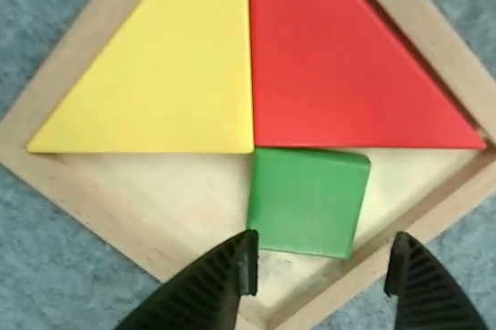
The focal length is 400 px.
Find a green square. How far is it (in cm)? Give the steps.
Pixel: (307, 201)
Edges: (250, 195), (360, 207)
Apparent size = sqrt((360 - 250)^2 + (207 - 195)^2) = 111 px
True size ≈ 3.5 cm
Distance = focal length * true size / apparent size = 400 * 3.5 / 111 = 12.6 cm
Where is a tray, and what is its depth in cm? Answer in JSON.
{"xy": [493, 167], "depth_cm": 12.1}
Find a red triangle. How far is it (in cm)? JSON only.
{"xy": [340, 68], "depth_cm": 11.1}
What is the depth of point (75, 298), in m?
0.152
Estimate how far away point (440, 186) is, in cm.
13.0
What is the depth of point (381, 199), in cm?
13.3
